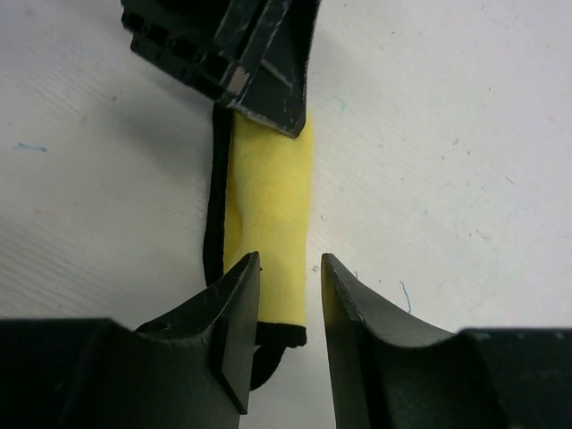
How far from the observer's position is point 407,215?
26.7 cm

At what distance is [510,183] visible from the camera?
0.301m

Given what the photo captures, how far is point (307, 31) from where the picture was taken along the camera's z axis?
16.5 cm

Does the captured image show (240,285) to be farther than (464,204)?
No

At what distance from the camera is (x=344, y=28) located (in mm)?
264

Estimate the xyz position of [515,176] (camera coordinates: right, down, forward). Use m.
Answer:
(0.194, -0.038, 0.304)

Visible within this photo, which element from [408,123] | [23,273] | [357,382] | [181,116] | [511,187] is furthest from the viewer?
[511,187]

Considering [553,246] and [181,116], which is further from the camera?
[553,246]

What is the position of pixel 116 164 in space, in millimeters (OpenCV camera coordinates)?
(-105, -33, 208)

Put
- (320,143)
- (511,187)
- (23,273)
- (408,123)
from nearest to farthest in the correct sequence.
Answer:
(23,273), (320,143), (408,123), (511,187)

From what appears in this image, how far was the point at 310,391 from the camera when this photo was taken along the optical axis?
0.761 ft

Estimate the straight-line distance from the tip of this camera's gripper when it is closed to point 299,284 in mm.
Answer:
48

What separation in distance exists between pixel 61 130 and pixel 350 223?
0.190 meters

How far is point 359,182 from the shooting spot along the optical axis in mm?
257

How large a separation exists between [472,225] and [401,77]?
132mm

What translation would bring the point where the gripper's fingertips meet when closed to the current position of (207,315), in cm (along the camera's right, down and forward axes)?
(-1.9, 0.5, -6.7)

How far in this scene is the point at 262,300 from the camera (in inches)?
6.89

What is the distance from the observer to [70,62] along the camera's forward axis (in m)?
0.205

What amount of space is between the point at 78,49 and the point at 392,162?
0.220 metres

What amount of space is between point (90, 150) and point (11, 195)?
47 millimetres

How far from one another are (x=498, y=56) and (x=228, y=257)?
29.6cm

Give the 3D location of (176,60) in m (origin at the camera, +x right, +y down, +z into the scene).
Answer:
(-0.046, -0.063, 0.137)

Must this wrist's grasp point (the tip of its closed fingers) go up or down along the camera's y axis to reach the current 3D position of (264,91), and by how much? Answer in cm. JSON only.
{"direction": "up", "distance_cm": 8.0}

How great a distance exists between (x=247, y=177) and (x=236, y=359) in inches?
5.14

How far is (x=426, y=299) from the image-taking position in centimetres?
26.5

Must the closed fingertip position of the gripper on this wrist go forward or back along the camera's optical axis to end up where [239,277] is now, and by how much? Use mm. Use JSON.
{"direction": "back", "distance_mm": 38}
